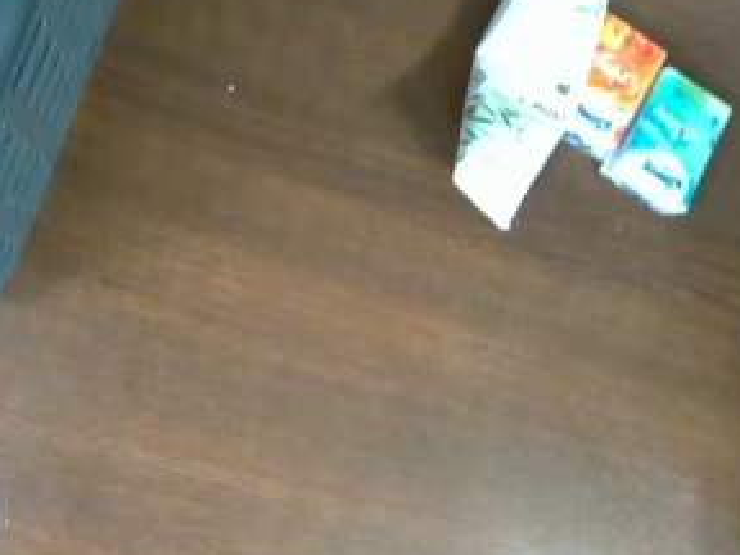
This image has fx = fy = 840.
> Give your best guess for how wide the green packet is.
It's about 50 mm across.
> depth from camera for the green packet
It's about 487 mm away.
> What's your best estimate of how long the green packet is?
78 mm.
